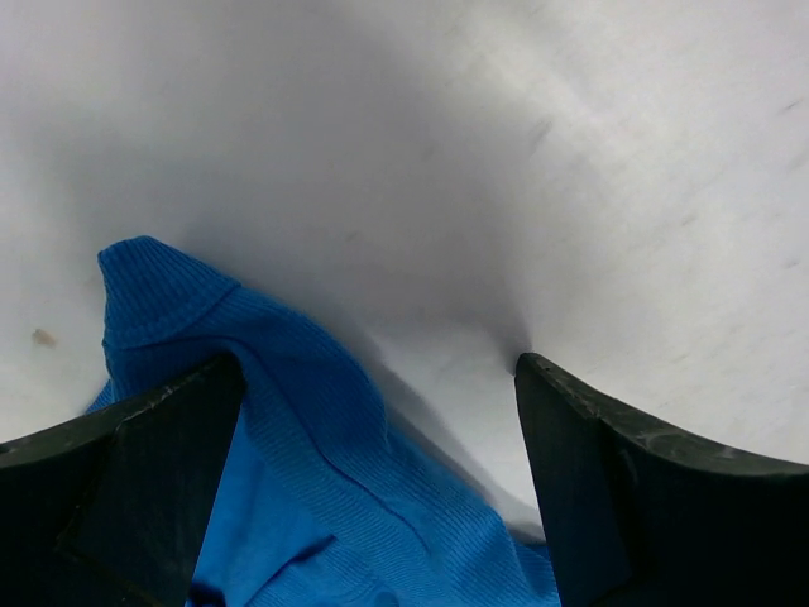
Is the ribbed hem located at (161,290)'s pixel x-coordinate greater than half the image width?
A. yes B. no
B. no
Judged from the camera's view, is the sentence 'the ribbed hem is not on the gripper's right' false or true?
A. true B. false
A. true
